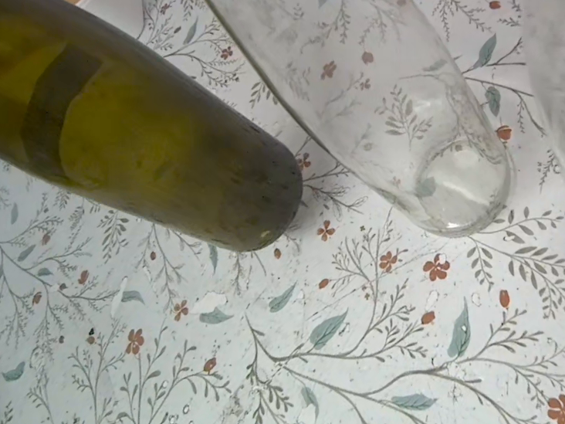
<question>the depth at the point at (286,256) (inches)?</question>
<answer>About 15.8 in from the camera.</answer>
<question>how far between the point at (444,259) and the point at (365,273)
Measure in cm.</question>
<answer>Roughly 5.8 cm.</answer>
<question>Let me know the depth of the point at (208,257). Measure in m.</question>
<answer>0.450 m.</answer>
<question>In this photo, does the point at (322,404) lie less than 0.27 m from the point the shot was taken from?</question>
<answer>no</answer>
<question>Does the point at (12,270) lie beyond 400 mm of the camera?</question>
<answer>yes</answer>
